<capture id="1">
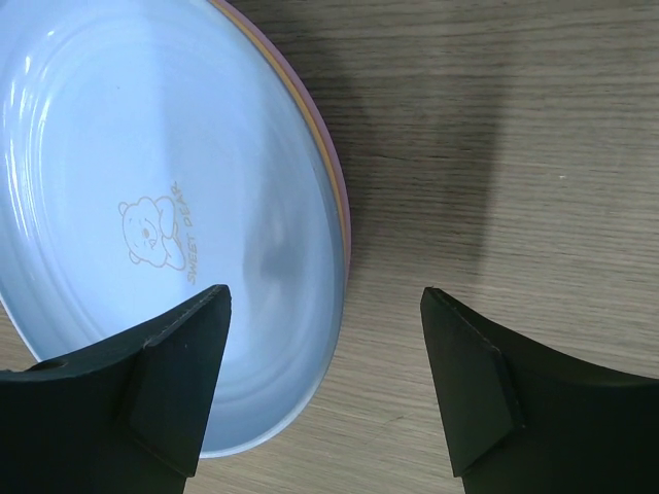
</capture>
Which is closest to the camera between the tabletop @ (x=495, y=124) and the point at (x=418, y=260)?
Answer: tabletop @ (x=495, y=124)
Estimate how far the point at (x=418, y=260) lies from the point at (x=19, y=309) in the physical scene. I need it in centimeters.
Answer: 20.0
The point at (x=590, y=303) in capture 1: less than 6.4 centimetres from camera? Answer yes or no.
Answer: no
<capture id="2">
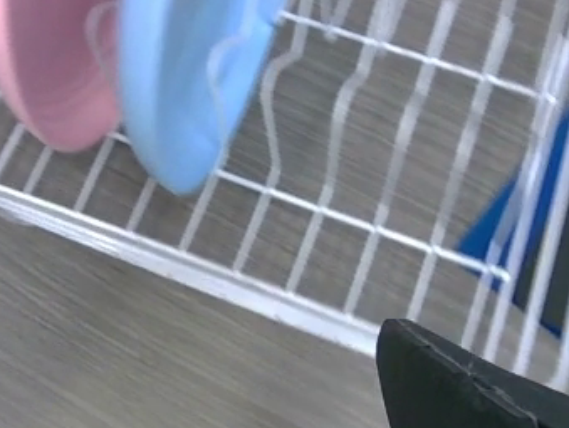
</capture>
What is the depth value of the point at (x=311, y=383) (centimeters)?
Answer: 33.9
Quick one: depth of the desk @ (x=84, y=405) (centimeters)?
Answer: 32.1
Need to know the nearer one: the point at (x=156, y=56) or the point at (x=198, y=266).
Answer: point at (x=156, y=56)
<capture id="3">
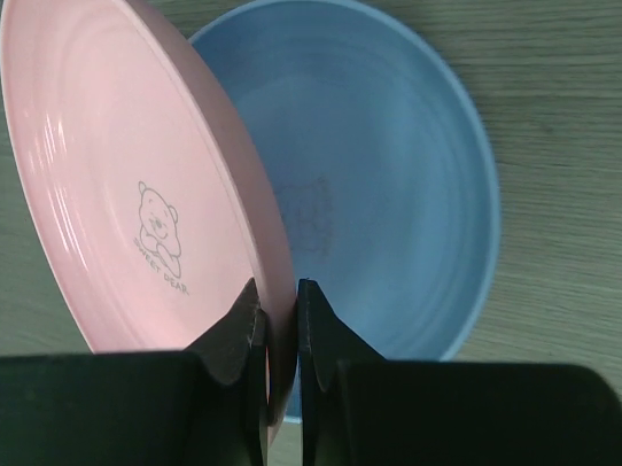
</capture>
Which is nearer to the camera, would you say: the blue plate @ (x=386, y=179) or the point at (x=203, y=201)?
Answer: point at (x=203, y=201)
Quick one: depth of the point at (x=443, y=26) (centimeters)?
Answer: 21.0
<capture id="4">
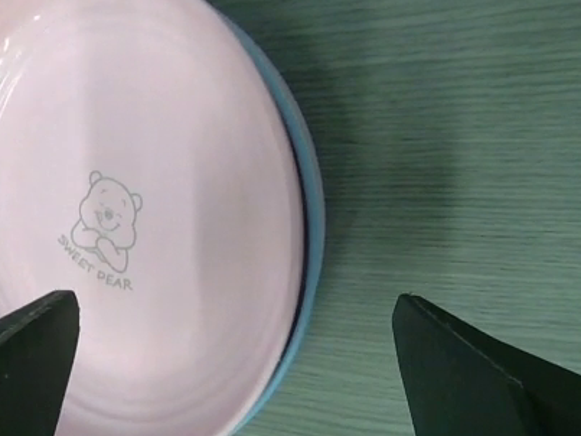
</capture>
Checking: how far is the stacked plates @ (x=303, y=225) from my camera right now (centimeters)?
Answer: 19.3
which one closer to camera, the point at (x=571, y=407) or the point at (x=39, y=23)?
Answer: point at (x=571, y=407)
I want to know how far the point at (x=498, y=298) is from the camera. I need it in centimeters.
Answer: 22.2
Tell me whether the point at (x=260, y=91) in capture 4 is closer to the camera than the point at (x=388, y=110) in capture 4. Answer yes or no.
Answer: yes
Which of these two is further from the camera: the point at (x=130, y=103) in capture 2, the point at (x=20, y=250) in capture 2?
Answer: point at (x=20, y=250) in capture 2
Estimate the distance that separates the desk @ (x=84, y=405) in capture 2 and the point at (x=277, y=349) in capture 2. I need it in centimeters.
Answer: 10.3
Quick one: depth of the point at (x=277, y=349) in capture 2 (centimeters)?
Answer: 34.3
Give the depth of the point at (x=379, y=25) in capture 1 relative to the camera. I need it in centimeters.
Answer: 14.5
